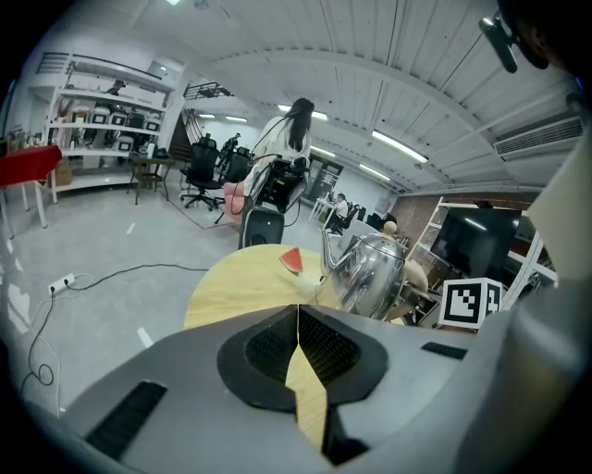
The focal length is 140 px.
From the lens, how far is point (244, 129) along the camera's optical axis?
4218 mm

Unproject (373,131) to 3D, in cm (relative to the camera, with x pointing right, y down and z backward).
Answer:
(147.2, -200.4, -212.2)

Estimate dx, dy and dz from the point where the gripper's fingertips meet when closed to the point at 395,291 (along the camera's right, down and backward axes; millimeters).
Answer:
(164, 43, -95)

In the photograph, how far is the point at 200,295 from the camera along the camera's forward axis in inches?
8.50

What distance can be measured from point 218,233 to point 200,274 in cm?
74.6

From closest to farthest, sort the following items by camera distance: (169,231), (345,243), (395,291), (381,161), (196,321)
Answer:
(196,321)
(395,291)
(169,231)
(345,243)
(381,161)

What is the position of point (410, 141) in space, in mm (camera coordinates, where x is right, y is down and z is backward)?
(2436, -2038, -2156)

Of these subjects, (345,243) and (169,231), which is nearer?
(169,231)

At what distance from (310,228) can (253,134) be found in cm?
392.4

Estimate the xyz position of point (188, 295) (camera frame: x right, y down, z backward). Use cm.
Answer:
(-82.6, 45.7, -86.3)

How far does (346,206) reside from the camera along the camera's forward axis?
3.861 metres

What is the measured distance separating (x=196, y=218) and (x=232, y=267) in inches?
75.77

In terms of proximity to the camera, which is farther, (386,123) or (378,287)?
(386,123)

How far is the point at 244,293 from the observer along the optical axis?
0.270m

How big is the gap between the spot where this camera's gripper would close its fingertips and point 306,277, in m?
0.305

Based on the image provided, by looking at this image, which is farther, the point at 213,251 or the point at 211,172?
the point at 211,172

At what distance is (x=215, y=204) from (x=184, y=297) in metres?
1.889

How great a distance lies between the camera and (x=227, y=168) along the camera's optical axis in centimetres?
236.0

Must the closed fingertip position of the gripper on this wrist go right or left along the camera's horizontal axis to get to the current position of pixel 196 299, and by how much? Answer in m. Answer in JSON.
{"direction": "left", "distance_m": 0.186}

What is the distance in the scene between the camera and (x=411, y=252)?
224.7cm

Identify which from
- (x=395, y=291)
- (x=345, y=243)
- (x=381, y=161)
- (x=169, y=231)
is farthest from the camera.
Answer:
(x=381, y=161)

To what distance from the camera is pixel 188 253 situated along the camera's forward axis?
1192 mm

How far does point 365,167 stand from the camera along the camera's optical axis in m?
4.411

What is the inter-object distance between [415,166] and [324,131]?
3.023m

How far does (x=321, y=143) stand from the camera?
4.690 meters

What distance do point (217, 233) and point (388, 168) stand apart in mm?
5537

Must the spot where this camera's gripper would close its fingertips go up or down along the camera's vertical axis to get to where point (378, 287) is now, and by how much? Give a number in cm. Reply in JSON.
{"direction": "down", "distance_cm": 3.2}
